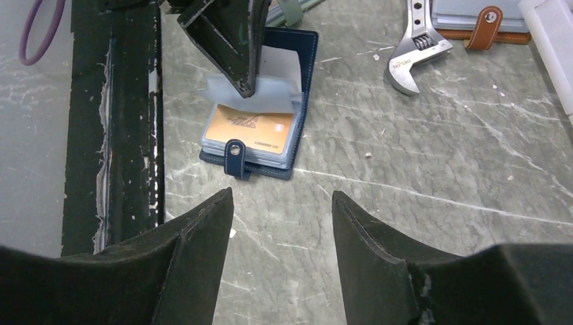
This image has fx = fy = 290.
1. Slicing the image top to bottom at a point between the tan-orange credit card at pixel (251, 132) and the black rail at pixel (111, 135), would the tan-orange credit card at pixel (251, 132) be in the right or left half?
Options: right | left
right
2. If the gripper drifted off the wrench at pixel (413, 57) and ended up over the black rail at pixel (111, 135), which way did it drift, left or right?
Options: left | right
left
3. If a scanner read the photo column by column starting from the left, which would it reach first: the wrench at pixel (413, 57) or the tan-orange credit card at pixel (251, 132)?
Options: the wrench | the tan-orange credit card
the tan-orange credit card
